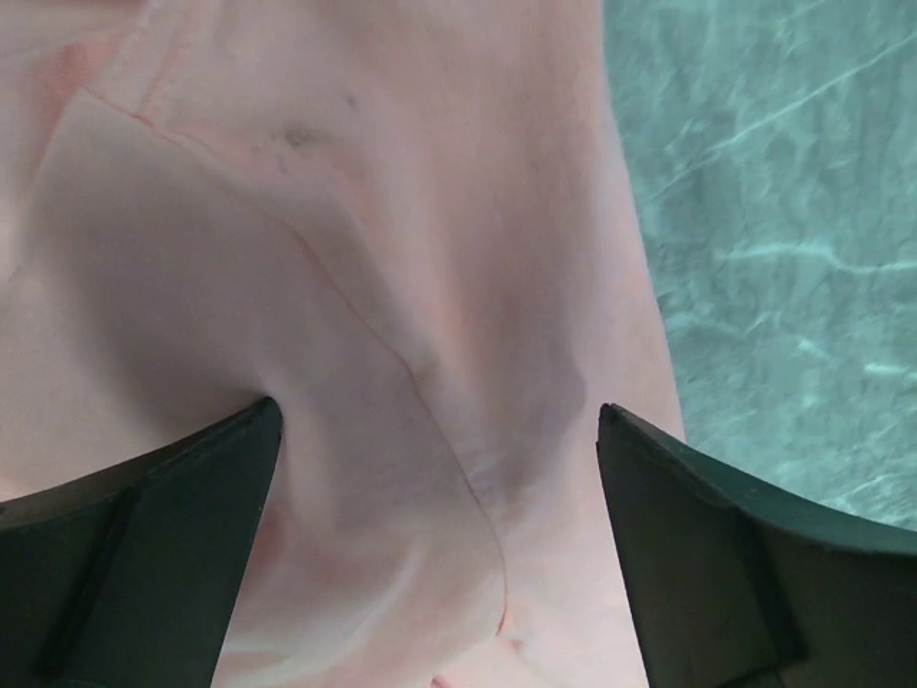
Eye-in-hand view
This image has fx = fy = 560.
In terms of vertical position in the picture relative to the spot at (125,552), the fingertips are further up.
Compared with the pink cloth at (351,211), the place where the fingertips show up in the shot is lower.
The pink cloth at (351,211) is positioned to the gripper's left.
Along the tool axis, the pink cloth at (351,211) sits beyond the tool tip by 0.026 m.
